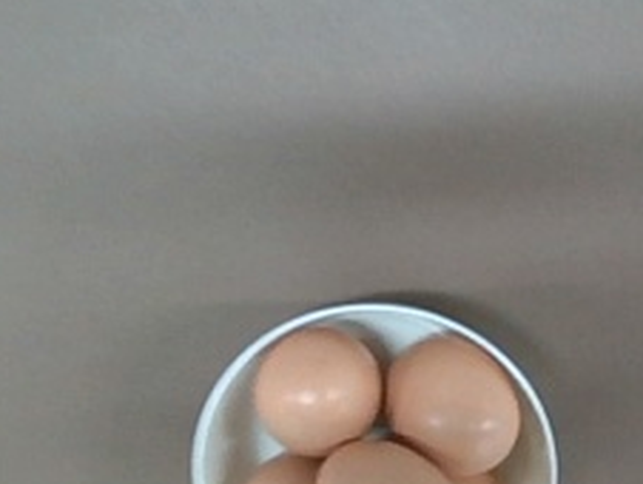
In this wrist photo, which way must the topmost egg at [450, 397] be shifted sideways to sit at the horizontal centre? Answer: left
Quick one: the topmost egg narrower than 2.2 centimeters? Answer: no
